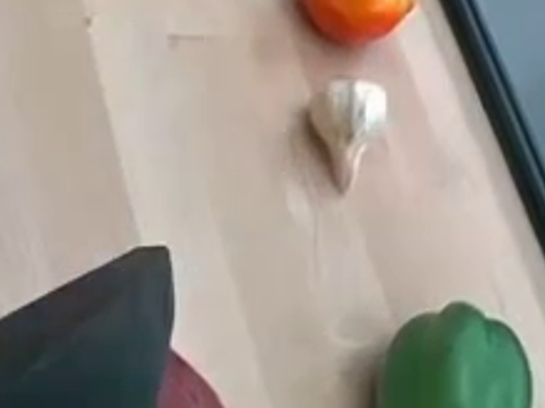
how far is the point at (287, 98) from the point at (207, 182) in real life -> ~0.090 m
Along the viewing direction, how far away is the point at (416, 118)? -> ~0.568 m
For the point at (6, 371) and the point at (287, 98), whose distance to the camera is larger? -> The point at (287, 98)
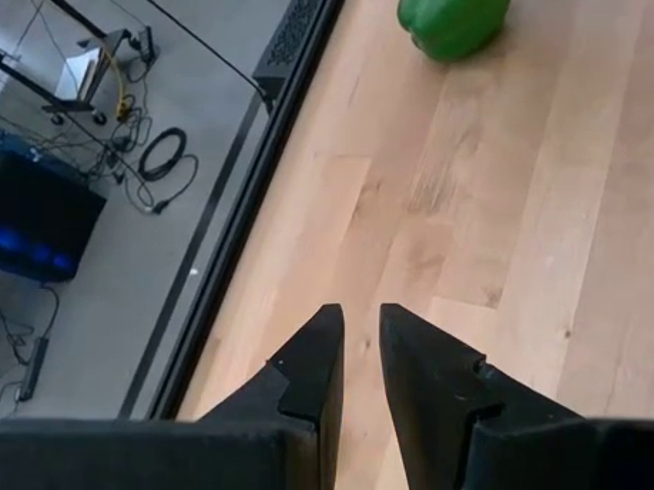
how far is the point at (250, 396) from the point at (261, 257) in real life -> ~0.393 m
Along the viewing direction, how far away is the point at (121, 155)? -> ~2.411 m
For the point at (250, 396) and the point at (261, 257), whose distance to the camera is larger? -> The point at (261, 257)
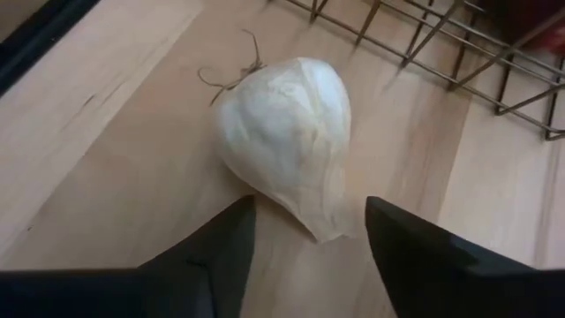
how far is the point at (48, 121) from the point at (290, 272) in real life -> ~0.112 m
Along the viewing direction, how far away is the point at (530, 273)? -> ~0.043 m
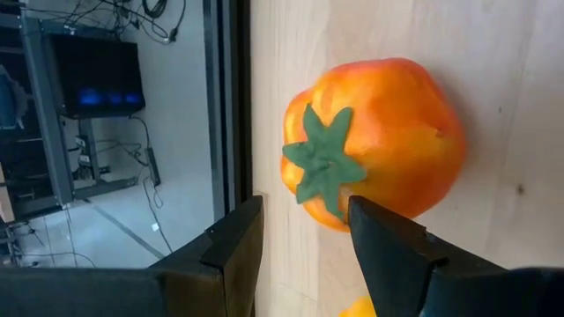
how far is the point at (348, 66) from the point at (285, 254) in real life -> ~0.156 m
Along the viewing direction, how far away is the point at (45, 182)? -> ~2.098 m
